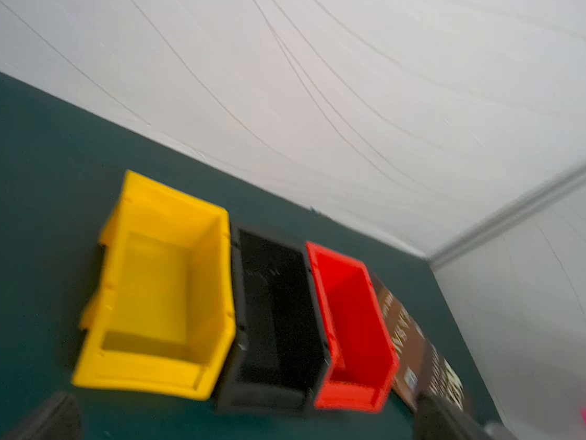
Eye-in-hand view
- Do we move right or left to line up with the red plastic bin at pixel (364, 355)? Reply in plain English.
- Aligning the TCP with the red plastic bin at pixel (364, 355) requires a shift to the right.
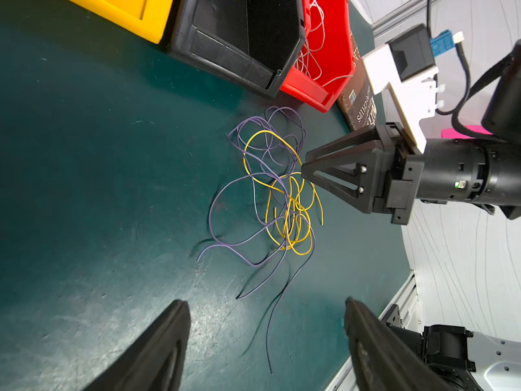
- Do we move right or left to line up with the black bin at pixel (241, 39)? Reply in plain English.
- Aligning the TCP with the black bin at pixel (241, 39) requires a shift to the left.
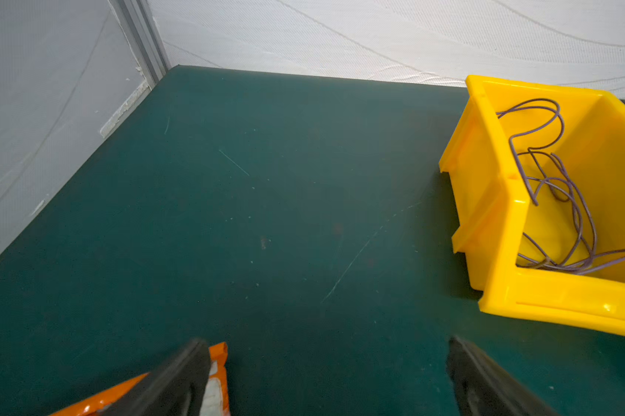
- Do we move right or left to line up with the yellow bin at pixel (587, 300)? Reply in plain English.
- Aligning the TCP with the yellow bin at pixel (587, 300) requires a shift to the right.
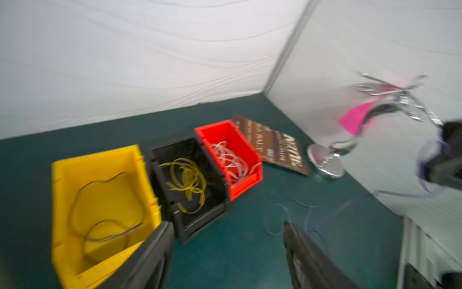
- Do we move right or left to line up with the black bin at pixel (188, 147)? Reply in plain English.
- Aligning the TCP with the black bin at pixel (188, 147) requires a shift to the left.
